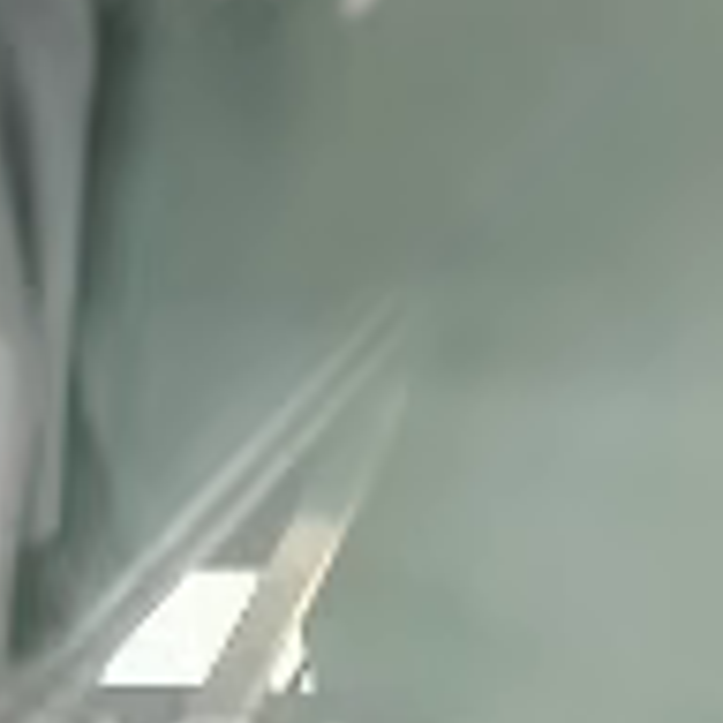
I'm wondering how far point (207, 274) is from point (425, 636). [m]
0.055 meters
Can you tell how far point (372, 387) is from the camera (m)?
0.210 meters
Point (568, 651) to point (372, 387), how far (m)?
0.041 meters
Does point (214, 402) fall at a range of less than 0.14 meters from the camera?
No
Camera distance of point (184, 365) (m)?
0.218 meters
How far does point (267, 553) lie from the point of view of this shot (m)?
0.227 meters
